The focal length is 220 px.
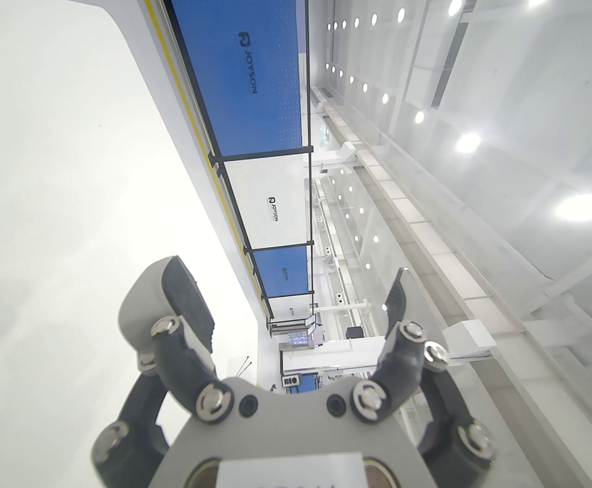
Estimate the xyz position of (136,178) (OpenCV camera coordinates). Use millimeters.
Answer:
(-212, -109, 282)

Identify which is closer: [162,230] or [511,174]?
[162,230]

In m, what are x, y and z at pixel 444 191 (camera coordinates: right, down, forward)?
(2.607, -1.159, 3.567)

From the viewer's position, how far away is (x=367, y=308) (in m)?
5.218

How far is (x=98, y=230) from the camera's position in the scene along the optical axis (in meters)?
0.221

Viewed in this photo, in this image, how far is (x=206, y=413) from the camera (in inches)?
2.27

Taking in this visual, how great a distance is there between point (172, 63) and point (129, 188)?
1.928 meters

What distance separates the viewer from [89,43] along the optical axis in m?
0.216

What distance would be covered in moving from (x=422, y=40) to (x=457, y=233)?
3243mm

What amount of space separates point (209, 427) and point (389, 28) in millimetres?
6330

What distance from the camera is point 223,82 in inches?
68.93

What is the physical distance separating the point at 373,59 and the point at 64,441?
6.728 meters

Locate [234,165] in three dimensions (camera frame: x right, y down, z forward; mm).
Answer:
(-573, -916, 2037)

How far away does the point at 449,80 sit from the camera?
309.4 cm

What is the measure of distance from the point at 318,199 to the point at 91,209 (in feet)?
21.558

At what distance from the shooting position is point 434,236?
381.5cm

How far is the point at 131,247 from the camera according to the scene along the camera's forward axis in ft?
0.868

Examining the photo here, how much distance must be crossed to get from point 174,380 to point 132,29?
74.15 inches

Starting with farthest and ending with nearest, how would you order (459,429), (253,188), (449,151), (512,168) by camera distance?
(449,151)
(512,168)
(253,188)
(459,429)

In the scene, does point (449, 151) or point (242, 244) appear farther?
point (449, 151)

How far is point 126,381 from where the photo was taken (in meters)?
0.242

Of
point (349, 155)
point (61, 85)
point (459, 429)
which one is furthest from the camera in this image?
point (349, 155)

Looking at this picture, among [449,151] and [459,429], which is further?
[449,151]
